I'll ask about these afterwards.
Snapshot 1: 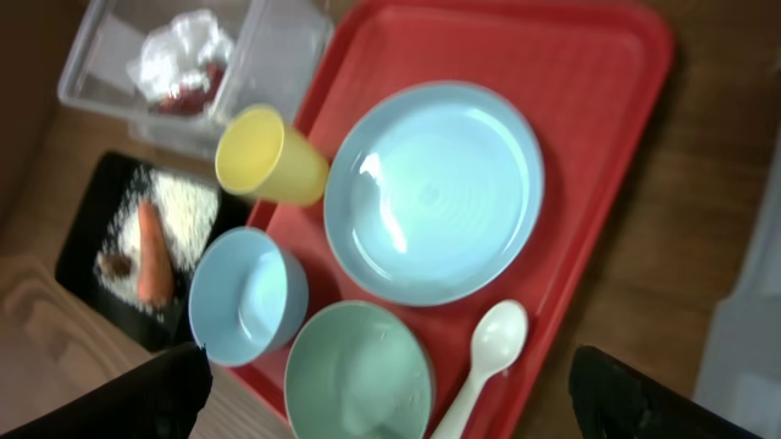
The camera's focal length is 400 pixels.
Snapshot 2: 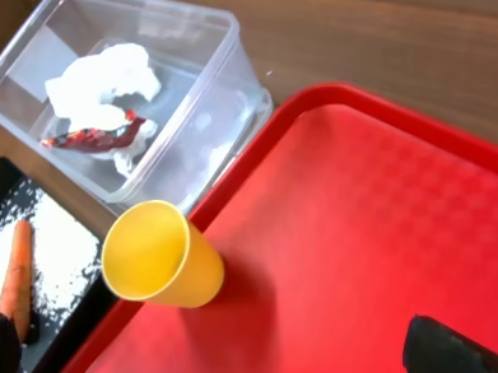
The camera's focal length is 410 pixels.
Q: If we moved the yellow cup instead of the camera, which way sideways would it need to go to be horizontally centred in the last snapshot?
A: right
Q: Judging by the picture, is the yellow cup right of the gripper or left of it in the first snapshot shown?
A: left
